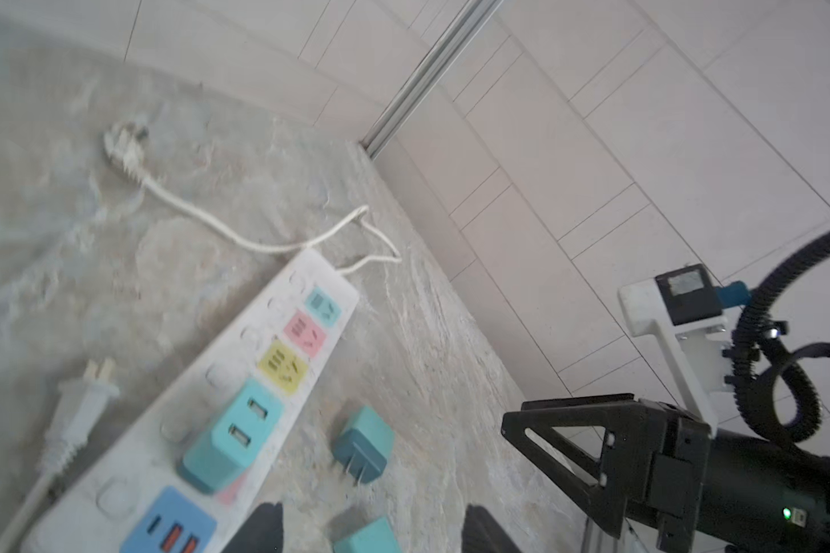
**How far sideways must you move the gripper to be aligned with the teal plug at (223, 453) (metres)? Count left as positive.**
0.073

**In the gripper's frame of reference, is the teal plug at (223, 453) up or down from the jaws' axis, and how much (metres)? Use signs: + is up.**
-0.057

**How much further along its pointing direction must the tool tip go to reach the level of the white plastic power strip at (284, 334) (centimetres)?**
19.9

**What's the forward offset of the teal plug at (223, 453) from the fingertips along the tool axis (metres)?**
0.069

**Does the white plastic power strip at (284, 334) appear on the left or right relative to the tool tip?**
left

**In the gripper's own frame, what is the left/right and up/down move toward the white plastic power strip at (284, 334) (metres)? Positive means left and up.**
[0.075, -0.076]

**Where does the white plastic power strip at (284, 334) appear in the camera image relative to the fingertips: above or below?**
above

